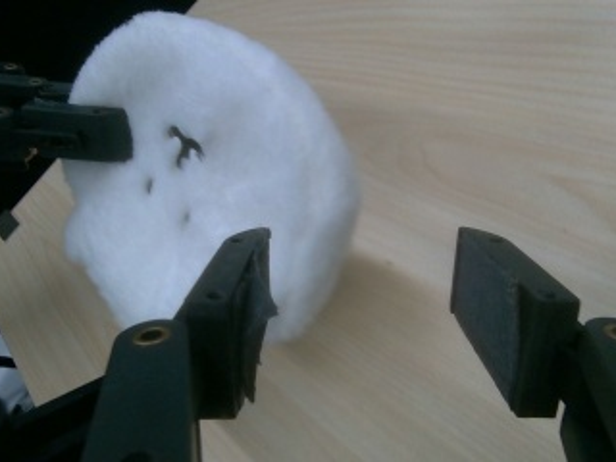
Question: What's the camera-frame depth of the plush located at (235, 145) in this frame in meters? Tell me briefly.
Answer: It's 0.173 m away.

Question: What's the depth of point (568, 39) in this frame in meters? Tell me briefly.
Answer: It's 0.220 m away.

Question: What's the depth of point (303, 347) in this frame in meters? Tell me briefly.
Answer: It's 0.205 m away.

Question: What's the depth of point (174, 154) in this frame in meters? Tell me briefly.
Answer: It's 0.189 m away.

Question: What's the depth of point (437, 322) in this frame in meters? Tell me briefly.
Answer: It's 0.180 m away.

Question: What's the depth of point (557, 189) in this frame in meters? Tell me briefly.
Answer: It's 0.184 m away.

